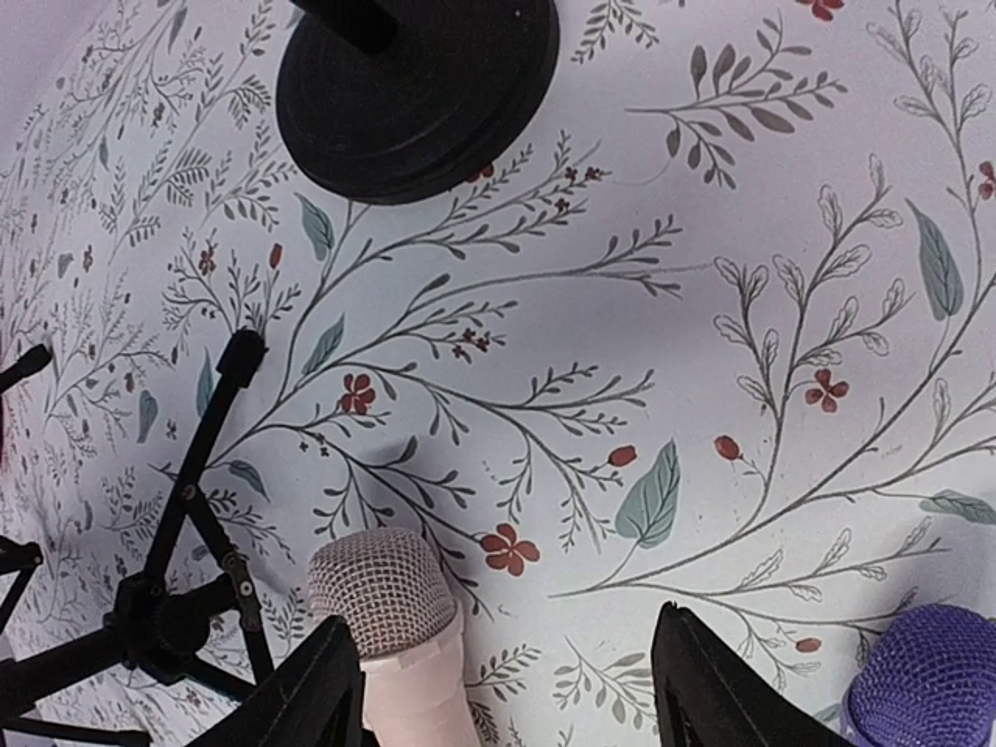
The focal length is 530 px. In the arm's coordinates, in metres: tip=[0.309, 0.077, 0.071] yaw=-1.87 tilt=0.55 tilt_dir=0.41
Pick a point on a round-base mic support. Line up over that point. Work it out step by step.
Round-base mic support: at (402, 94)
Going straight down, the gripper lands at: (586, 532)
Error right in the picture ≈ -0.052 m
Error up in the picture ≈ 0.141 m
Picture right, in the arm's axes = (cos(yaw), sin(yaw)) = (cos(-1.87), sin(-1.87)) = (-0.295, -0.956)
Picture up, in the arm's axes = (-sin(yaw), cos(yaw)) = (0.956, -0.295)
Move = error right * picture right + error up * picture up = -0.052 * (-0.295, -0.956) + 0.141 * (0.956, -0.295) = (0.150, 0.008) m
Target = tip + move = (0.309, 0.077) + (0.150, 0.008) = (0.459, 0.085) m
Distance to move = sqrt(0.150^2 + 0.008^2) = 0.150 m
Lined up to begin with (within 0.02 m)? 0.150 >= 0.02, so no
